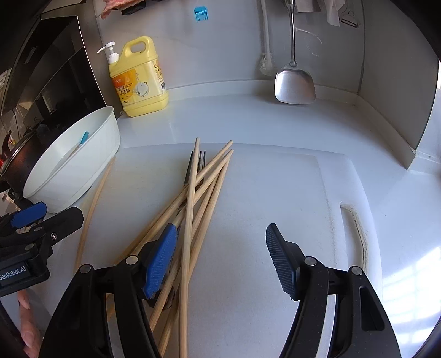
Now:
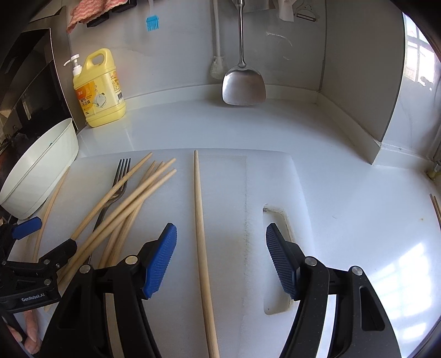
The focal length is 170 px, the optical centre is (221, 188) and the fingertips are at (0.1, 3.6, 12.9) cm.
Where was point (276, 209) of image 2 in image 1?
[347, 206]
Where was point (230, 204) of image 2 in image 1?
[314, 201]
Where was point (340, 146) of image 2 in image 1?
[381, 150]
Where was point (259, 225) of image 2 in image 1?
[340, 220]
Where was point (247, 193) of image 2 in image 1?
[326, 190]
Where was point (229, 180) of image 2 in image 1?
[307, 178]
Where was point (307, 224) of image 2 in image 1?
[370, 220]
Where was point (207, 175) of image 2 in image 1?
[282, 171]
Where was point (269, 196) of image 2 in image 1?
[342, 195]
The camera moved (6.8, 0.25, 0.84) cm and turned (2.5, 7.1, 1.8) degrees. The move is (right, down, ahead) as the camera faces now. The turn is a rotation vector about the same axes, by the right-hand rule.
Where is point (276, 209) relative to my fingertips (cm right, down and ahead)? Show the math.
Same point in image 1: (347, 206)
Lens distortion: too large to triangulate
Depth by eye ~ 15.2 cm
Right of the camera ~ 5.1 cm
Down from the camera ~ 2.0 cm
Offset = (right, down, depth) - fingertips = (5.1, 2.0, 15.2) - (0.1, 3.6, 12.9) = (5.0, -1.6, 2.3) cm
Would the fingertips close on that exact spot? no
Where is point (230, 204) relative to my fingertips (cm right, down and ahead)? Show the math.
Same point in image 1: (314, 201)
Lens distortion: too large to triangulate
Depth by eye ~ 15.8 cm
Right of the camera = (x - centre x) * depth / focal length = (230 - 221) * 15.8 / 170 = 0.8 cm
Down from the camera = (y - centre y) * depth / focal length = (204 - 188) * 15.8 / 170 = 1.5 cm
Offset = (right, down, depth) - fingertips = (0.8, 1.5, 15.8) - (0.1, 3.6, 12.9) = (0.7, -2.1, 2.9) cm
Would the fingertips close on that exact spot? no
